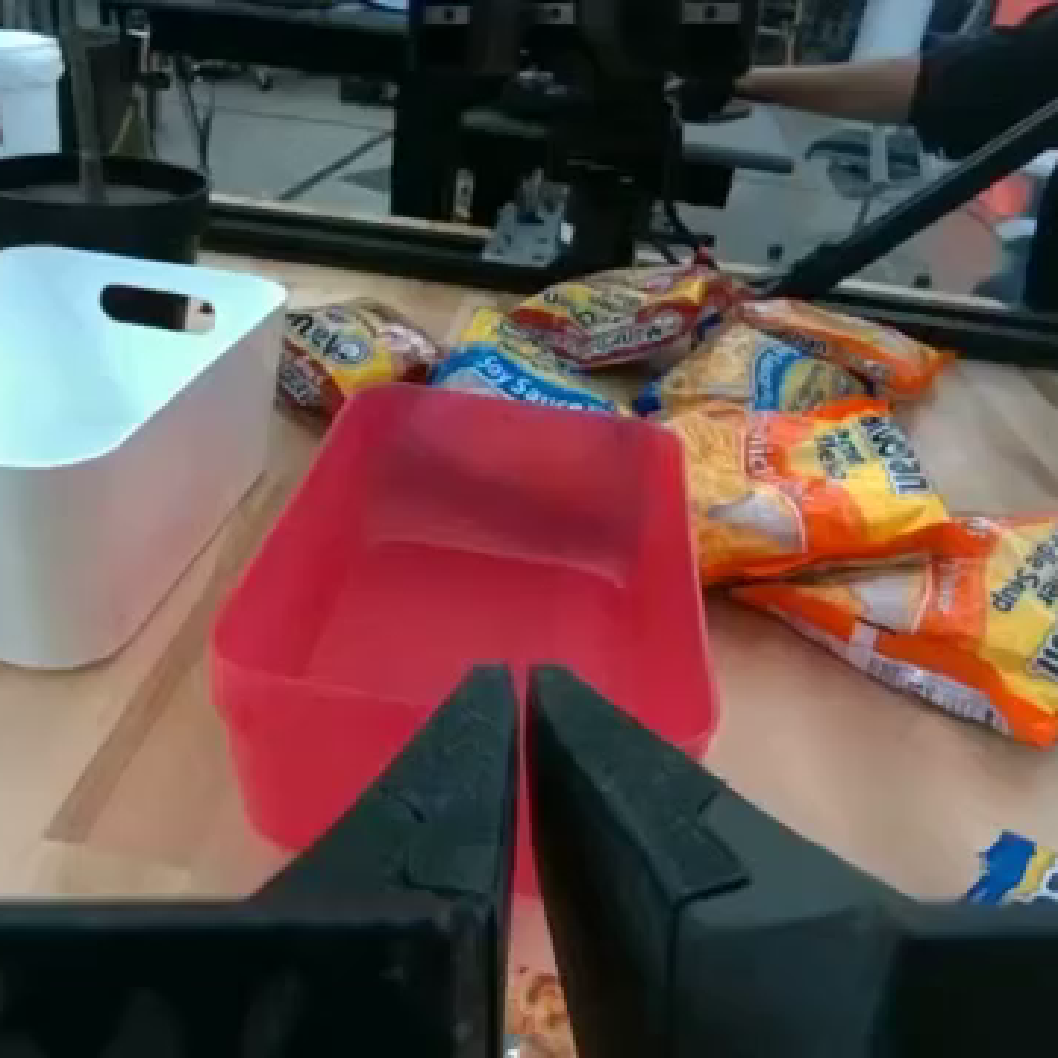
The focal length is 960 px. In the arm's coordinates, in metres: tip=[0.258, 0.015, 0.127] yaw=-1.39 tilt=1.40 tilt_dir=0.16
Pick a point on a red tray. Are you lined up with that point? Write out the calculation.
Red tray: pixel (456, 559)
Going straight down, the gripper lands: below the picture
Gap right in the picture ≈ 0.012 m
Gap up in the picture ≈ 0.249 m
Picture right, in the arm's axes = (cos(yaw), sin(yaw)) = (cos(-1.39), sin(-1.39)) = (0.180, -0.984)
Picture up, in the arm's axes = (-sin(yaw), cos(yaw)) = (0.984, 0.180)
Move = gap right * picture right + gap up * picture up = 0.012 * (0.180, -0.984) + 0.249 * (0.984, 0.180) = (0.247, 0.033) m
Target = tip + move = (0.258, 0.015) + (0.247, 0.033) = (0.505, 0.048) m
Length of the move = sqrt(0.247^2 + 0.033^2) = 0.249 m
Lined up (within 0.02 m)? 0.249 >= 0.02, so no
